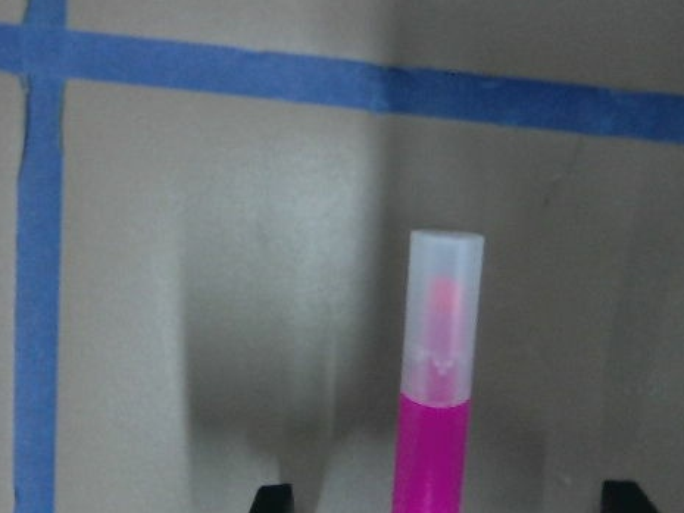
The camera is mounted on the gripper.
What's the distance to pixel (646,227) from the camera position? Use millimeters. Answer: 143 mm
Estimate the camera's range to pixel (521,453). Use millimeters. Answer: 152 mm
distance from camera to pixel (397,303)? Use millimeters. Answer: 150 mm
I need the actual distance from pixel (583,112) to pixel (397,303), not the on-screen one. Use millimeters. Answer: 57 mm
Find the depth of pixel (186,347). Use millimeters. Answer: 158 mm
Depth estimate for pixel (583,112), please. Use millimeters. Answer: 140 mm
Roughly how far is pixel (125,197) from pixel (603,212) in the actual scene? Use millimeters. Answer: 104 mm
